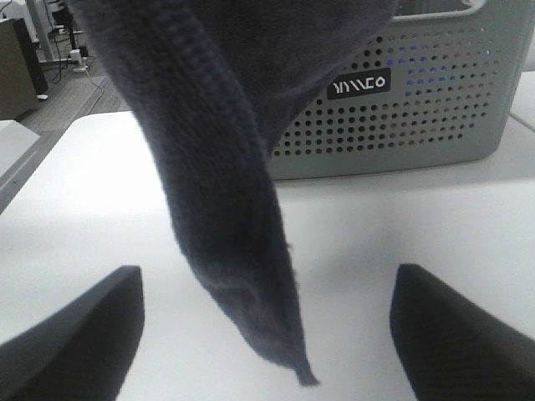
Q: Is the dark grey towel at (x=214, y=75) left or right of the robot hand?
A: left
